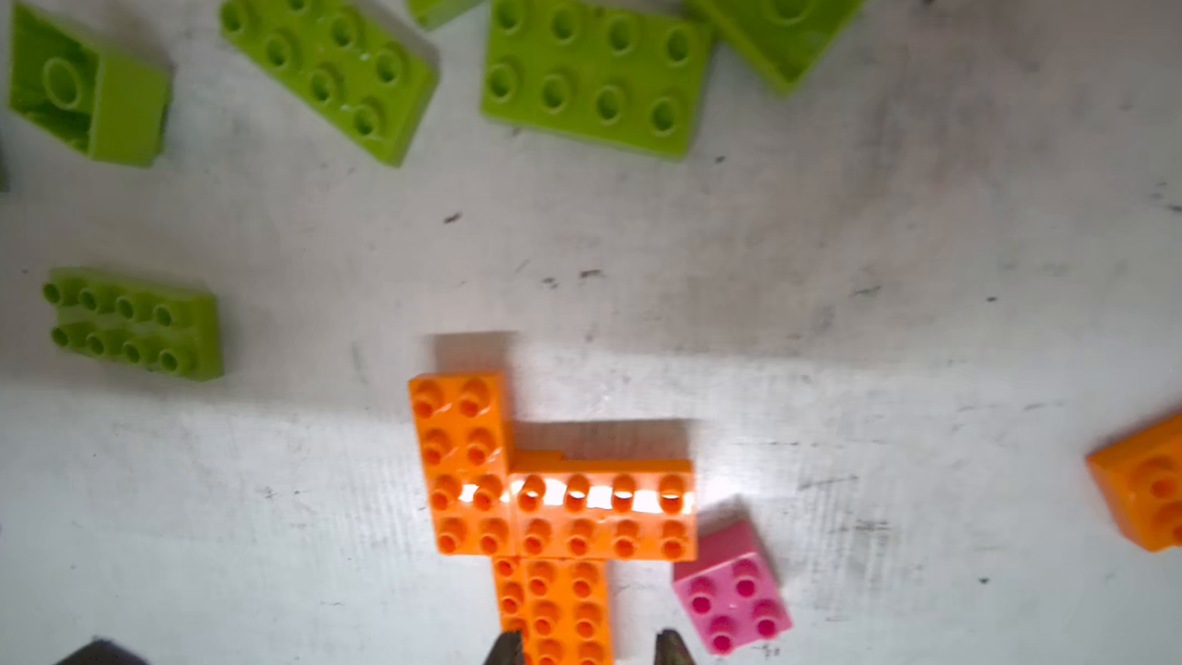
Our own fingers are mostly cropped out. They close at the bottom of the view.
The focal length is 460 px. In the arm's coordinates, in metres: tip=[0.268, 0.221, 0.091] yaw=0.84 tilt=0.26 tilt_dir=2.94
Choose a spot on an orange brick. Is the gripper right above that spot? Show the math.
Orange brick: pixel (588, 509)
Spot straight below the gripper: (615, 513)
Gap right in the picture ≈ -0.009 m
Gap up in the picture ≈ 0.001 m
Picture right, in the arm's axes = (cos(yaw), sin(yaw)) = (cos(0.84), sin(0.84)) = (0.667, 0.745)
Picture up, in the arm's axes = (-sin(yaw), cos(yaw)) = (-0.745, 0.667)
Move = gap right × picture right + gap up × picture up = -0.009 × (0.667, 0.745) + 0.001 × (-0.745, 0.667) = (-0.007, -0.006) m
Goal = tip + move = (0.268, 0.221) + (-0.007, -0.006) = (0.261, 0.215) m
Distance to move = √((-0.007)² + (-0.006)²) = 0.009 m
Lined up (within 0.02 m)? 0.009 < 0.02, so yes
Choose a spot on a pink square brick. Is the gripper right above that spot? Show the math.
Pink square brick: pixel (726, 589)
Spot straight below the gripper: (615, 513)
Gap right in the picture ≈ 0.038 m
Gap up in the picture ≈ -0.026 m
Picture right, in the arm's axes = (cos(yaw), sin(yaw)) = (cos(0.84), sin(0.84)) = (0.667, 0.745)
Picture up, in the arm's axes = (-sin(yaw), cos(yaw)) = (-0.745, 0.667)
Move = gap right × picture right + gap up × picture up = 0.038 × (0.667, 0.745) + (-0.026) × (-0.745, 0.667) = (0.045, 0.011) m
Goal = tip + move = (0.268, 0.221) + (0.045, 0.011) = (0.313, 0.232) m
Distance to move = √(0.045² + 0.011²) = 0.046 m
Lined up (within 0.02 m)? 0.046 ≥ 0.02, so no
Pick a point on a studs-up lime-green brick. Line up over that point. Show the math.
Studs-up lime-green brick: pixel (126, 320)
Spot straight below the gripper: (615, 513)
Gap right in the picture ≈ -0.189 m
Gap up in the picture ≈ 0.056 m
Picture right, in the arm's axes = (cos(yaw), sin(yaw)) = (cos(0.84), sin(0.84)) = (0.667, 0.745)
Picture up, in the arm's axes = (-sin(yaw), cos(yaw)) = (-0.745, 0.667)
Move = gap right × picture right + gap up × picture up = -0.189 × (0.667, 0.745) + 0.056 × (-0.745, 0.667) = (-0.168, -0.103) m
Goal = tip + move = (0.268, 0.221) + (-0.168, -0.103) = (0.100, 0.118) m
Distance to move = √((-0.168)² + (-0.103)²) = 0.197 m
Lined up before the move (within 0.02 m)? 0.197 ≥ 0.02, so no
